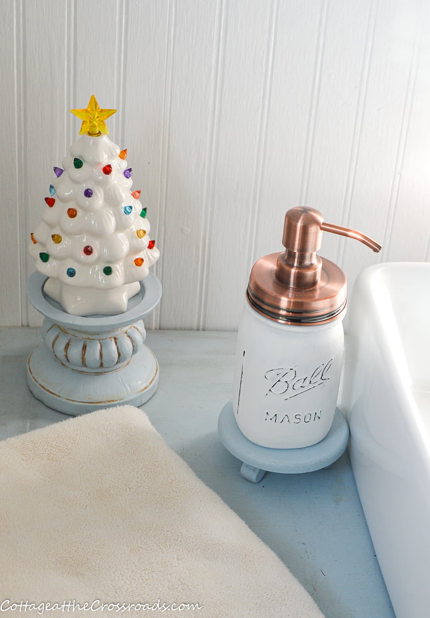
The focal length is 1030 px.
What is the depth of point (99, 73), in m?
0.916
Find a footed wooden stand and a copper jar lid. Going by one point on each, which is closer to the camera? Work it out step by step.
Footed wooden stand: pixel (93, 353), depth ≈ 86.4 cm
Copper jar lid: pixel (302, 274), depth ≈ 75.3 cm
Compare the depths: 75.3 < 86.4
Closer to the camera: copper jar lid
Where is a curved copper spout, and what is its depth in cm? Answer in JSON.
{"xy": [352, 235], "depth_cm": 76.1}
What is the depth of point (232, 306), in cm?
103.1
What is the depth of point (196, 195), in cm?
97.6
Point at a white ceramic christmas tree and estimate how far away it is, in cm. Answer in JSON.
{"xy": [93, 225], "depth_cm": 82.4}
